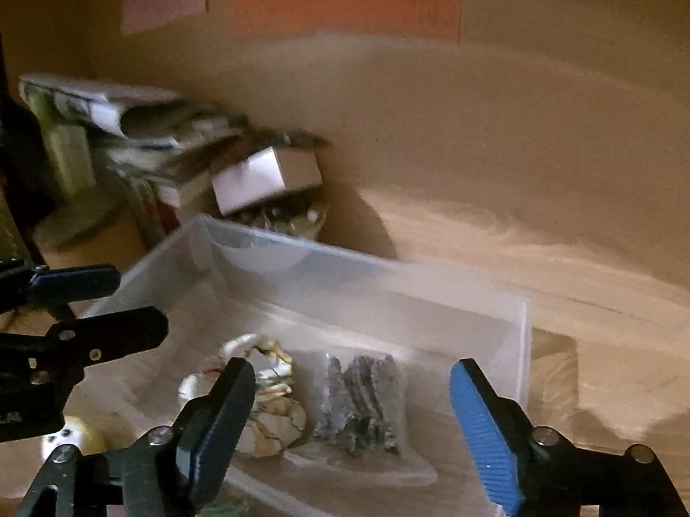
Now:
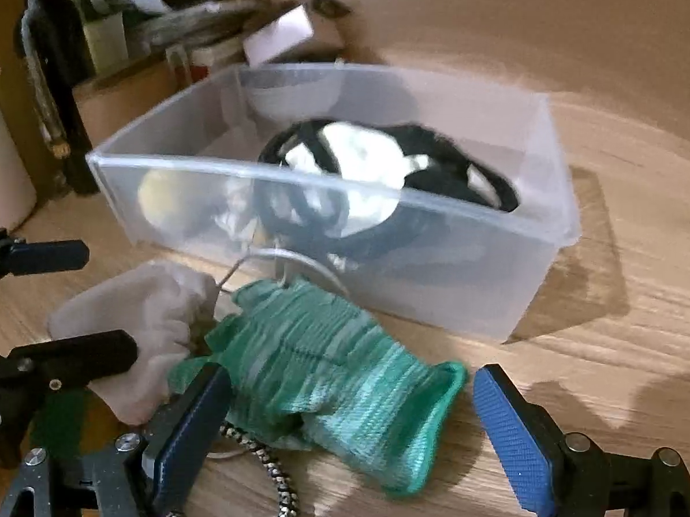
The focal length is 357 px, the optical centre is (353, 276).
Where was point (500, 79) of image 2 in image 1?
[489, 230]
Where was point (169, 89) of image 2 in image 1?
[135, 244]
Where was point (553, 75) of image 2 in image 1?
[546, 228]
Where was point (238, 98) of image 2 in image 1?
[208, 250]
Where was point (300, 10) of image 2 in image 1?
[272, 153]
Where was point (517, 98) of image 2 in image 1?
[499, 299]
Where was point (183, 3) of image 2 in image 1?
[150, 124]
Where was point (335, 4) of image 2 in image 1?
[315, 135]
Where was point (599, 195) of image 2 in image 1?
[574, 372]
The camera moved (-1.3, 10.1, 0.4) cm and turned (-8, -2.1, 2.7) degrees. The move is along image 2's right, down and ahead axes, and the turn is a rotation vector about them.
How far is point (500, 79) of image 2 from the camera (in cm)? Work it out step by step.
Match in image 1: (489, 230)
Lens distortion: too large to triangulate
Depth by eye: about 28.3 cm
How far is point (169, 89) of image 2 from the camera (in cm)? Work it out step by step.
Match in image 1: (135, 244)
Lens distortion: too large to triangulate
Depth by eye: about 23.5 cm
